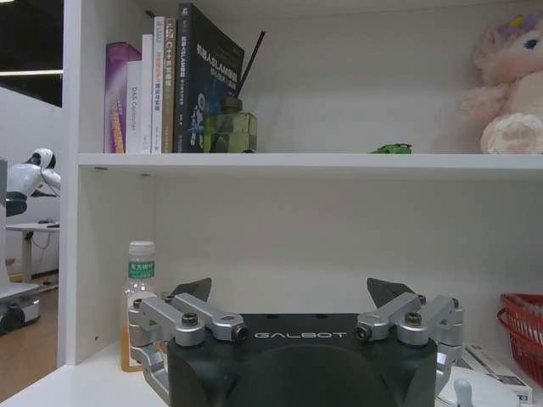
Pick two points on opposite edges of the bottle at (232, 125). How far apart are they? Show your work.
Actual span ≈ 9.5 cm
Edge pixels: (204, 125), (256, 125)
Span in pixels = 256 - 204 = 52 px
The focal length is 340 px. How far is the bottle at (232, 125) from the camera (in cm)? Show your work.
Distance = focal length × actual span / span in pixels = 340 × 9.5 / 52 = 62.1 cm
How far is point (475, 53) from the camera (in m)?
0.615
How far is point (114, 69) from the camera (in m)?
0.582
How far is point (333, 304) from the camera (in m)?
0.692
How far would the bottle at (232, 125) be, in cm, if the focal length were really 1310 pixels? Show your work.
Distance = focal length × actual span / span in pixels = 1310 × 9.5 / 52 = 239.3 cm
